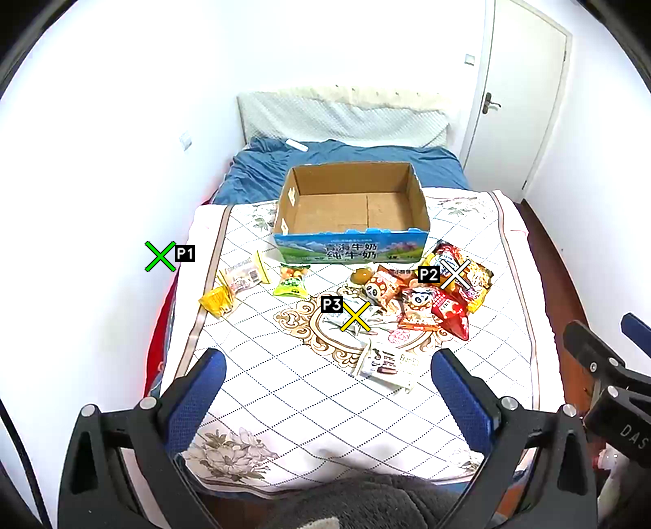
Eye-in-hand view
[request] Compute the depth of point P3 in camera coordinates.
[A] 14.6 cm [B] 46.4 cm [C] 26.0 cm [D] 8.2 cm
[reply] B
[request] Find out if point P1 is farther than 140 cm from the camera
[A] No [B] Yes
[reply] A
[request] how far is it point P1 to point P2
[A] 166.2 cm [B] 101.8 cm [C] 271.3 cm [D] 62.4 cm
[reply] B
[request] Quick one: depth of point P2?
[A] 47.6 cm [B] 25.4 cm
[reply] A
